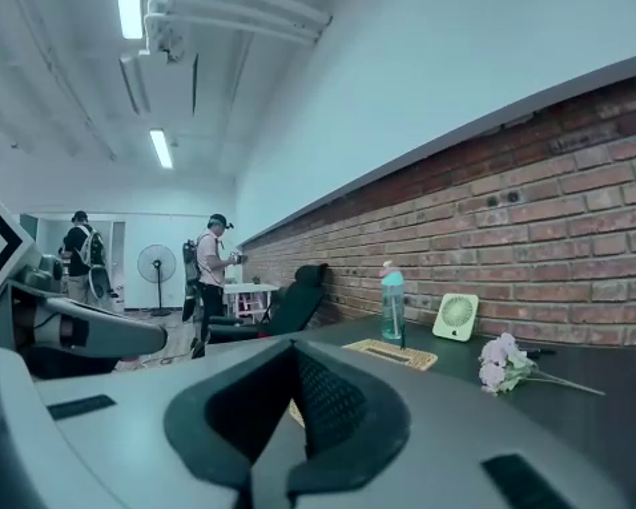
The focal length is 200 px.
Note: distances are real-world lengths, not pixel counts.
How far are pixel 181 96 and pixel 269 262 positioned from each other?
2.307 m

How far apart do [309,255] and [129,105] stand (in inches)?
142.03

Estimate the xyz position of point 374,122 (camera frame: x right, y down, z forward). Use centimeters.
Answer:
(27.2, -60.1, 81.7)

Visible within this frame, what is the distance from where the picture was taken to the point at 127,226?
3.327m

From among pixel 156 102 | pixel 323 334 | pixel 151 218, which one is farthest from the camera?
pixel 151 218

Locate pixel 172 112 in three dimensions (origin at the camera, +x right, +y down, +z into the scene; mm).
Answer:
(-1759, -1757, 1771)

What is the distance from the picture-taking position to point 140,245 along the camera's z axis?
3.475 metres

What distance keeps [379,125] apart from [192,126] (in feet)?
10.701

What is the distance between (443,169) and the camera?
0.707 m

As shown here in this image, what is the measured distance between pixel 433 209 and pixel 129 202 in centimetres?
541.0

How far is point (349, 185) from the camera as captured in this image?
1.037m

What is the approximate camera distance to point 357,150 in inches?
36.72

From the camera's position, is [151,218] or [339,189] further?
[151,218]

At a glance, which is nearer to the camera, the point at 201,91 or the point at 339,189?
the point at 339,189

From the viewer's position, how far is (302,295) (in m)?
1.347

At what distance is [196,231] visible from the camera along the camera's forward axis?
4.055 m

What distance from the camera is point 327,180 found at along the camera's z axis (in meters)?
1.168

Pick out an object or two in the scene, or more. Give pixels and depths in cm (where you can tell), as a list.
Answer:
- table ahead (552, 407)
- bottle (391, 302): 69.4 cm
